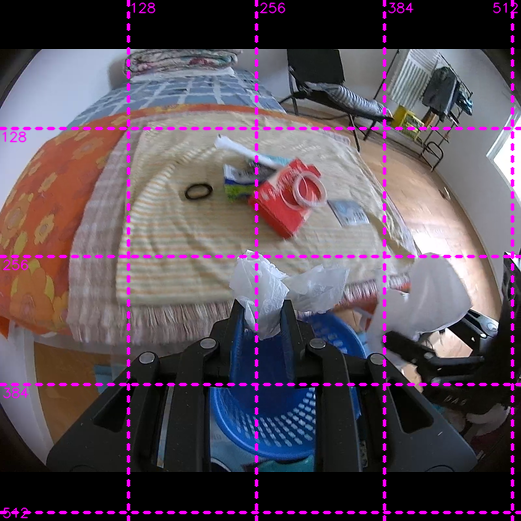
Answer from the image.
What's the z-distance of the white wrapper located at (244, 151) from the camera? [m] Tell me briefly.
Roughly 0.293 m from the viewpoint.
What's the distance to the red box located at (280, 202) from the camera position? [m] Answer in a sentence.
Its depth is about 0.266 m.
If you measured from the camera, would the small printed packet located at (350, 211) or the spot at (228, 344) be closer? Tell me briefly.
The spot at (228, 344).
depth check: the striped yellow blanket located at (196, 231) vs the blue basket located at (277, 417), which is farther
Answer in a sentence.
My answer is the blue basket.
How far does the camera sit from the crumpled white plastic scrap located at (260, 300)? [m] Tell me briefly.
0.117 m or so.
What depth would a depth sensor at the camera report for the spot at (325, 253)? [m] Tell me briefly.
Depth: 0.285 m.
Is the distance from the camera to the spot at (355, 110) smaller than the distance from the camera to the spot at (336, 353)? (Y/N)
N
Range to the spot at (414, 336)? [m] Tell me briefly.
0.126 m from the camera.
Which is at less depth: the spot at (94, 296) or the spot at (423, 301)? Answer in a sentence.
It's the spot at (423, 301).
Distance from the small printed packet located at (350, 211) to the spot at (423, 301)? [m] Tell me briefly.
approx 0.247 m
